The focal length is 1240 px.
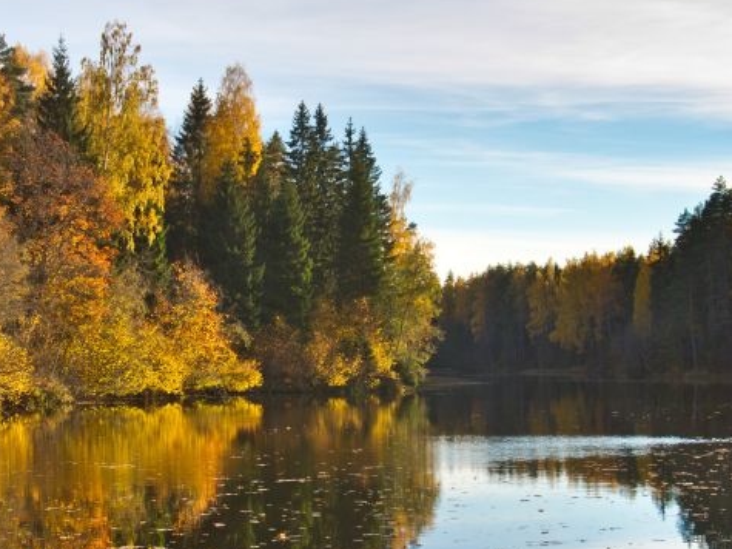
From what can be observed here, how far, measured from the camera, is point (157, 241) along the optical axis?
6572 cm

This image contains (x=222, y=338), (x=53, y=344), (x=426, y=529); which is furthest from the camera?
(x=222, y=338)

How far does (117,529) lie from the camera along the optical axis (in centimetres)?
1990

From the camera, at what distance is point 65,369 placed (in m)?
54.7

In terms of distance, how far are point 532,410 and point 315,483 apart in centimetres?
3687

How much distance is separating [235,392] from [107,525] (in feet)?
172

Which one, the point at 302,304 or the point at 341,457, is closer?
the point at 341,457

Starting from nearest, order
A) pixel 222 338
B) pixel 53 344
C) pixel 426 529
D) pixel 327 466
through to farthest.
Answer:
pixel 426 529 → pixel 327 466 → pixel 53 344 → pixel 222 338

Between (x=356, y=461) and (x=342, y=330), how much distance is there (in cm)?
4565

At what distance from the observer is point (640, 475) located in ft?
94.8

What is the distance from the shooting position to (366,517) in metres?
21.7

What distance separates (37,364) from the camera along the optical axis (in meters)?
53.0

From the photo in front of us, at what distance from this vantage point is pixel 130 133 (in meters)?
59.4

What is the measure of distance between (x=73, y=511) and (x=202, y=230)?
53.1 metres

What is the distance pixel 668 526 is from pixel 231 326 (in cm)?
5109

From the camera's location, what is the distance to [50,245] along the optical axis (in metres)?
53.3

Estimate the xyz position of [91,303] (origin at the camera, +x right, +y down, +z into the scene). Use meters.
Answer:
(-11.90, 1.23, 53.58)

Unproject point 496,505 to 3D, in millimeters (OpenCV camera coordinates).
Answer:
(2535, 4460, 23984)

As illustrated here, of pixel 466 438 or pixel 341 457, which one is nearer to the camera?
pixel 341 457

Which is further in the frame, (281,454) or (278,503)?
(281,454)

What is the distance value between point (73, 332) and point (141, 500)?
31978mm

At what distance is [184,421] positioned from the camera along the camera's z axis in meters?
48.4

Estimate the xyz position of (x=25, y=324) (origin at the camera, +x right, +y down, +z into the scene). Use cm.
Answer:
(-1411, 207, 5118)
